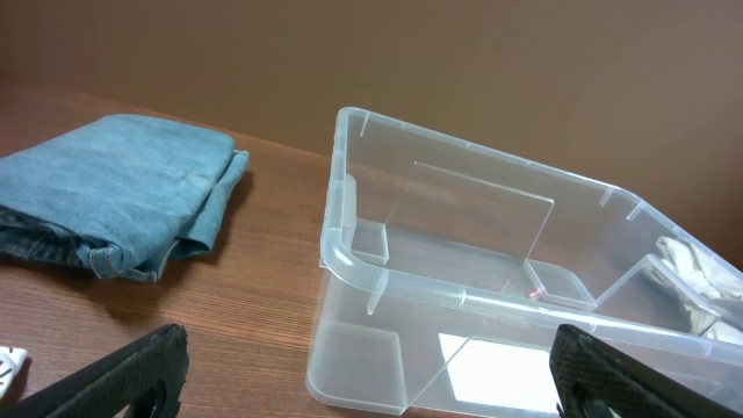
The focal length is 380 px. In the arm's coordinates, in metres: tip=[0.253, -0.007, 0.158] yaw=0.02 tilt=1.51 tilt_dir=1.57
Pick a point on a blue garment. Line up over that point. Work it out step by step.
Blue garment: pixel (114, 192)
Going straight down, the gripper lands: below the image
Error right in the image: about -0.183 m
Error up in the image: about 0.208 m
Image right, in the arm's axes = (cos(yaw), sin(yaw)) = (cos(0.02), sin(0.02)) = (1.000, 0.020)
Image up, in the arm's axes = (-sin(yaw), cos(yaw)) = (-0.020, 1.000)
Move = error right * image right + error up * image up = -0.183 * (1.000, 0.020) + 0.208 * (-0.020, 1.000) = (-0.187, 0.204) m
Target = tip + move = (0.253, -0.007) + (-0.187, 0.204) = (0.066, 0.197) m
Distance to move = sqrt((-0.187)^2 + 0.204^2) = 0.277 m
Already lined up (within 0.02 m)? 0.277 >= 0.02, so no
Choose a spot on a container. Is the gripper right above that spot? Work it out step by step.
Container: pixel (485, 249)
Going straight down, the gripper lands: below the image
Error right in the image: about 0.209 m
Error up in the image: about 0.342 m
Image right, in the arm's axes = (cos(yaw), sin(yaw)) = (cos(0.02), sin(0.02)) = (1.000, 0.020)
Image up, in the arm's axes = (-sin(yaw), cos(yaw)) = (-0.020, 1.000)
Move = error right * image right + error up * image up = 0.209 * (1.000, 0.020) + 0.342 * (-0.020, 1.000) = (0.202, 0.346) m
Target = tip + move = (0.253, -0.007) + (0.202, 0.346) = (0.455, 0.339) m
Distance to move = sqrt(0.202^2 + 0.346^2) = 0.401 m
Lined up (within 0.02 m)? 0.401 >= 0.02, so no
